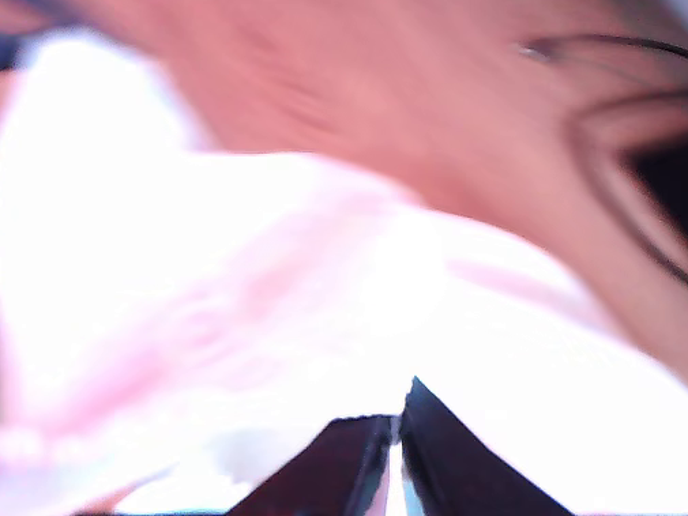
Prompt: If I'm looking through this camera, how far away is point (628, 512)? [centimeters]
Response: The camera is 25.3 cm from point (628, 512).

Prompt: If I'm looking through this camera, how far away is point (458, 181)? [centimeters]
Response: The camera is 33.3 cm from point (458, 181).

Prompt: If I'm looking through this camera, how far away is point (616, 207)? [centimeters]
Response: The camera is 34.6 cm from point (616, 207).

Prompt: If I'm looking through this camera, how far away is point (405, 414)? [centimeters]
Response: The camera is 10.9 cm from point (405, 414).

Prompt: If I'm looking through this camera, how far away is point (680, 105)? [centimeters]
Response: The camera is 40.4 cm from point (680, 105).

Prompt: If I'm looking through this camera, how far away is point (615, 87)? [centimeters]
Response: The camera is 40.0 cm from point (615, 87).

